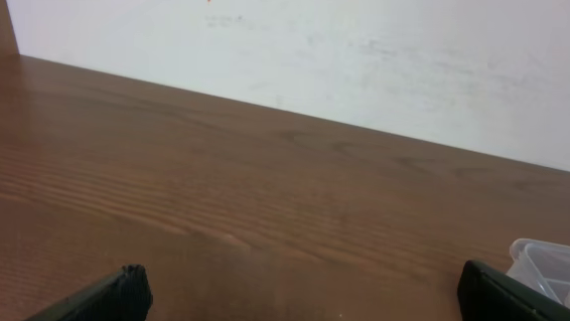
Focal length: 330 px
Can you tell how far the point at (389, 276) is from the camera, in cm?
Approximately 31.9 centimetres.

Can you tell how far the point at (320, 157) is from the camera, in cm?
Approximately 49.7 centimetres.

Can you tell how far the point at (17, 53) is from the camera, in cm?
Approximately 63.2 centimetres.

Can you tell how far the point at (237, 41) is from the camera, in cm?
Approximately 57.5 centimetres.

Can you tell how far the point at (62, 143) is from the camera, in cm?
Approximately 41.5 centimetres.

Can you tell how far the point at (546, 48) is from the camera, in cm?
Approximately 52.0 centimetres.

